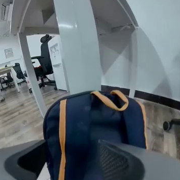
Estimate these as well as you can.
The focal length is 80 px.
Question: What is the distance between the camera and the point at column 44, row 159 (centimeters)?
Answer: Approx. 5.5 cm

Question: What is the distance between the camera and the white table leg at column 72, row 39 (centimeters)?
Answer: Approx. 11.7 cm

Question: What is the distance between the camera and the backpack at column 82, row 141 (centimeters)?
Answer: Approx. 10.3 cm

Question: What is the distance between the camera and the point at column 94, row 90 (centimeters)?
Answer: Approx. 15.6 cm

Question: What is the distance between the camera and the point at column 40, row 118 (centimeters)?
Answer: Approx. 55.2 cm

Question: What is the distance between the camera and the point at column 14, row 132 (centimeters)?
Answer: Approx. 35.9 cm

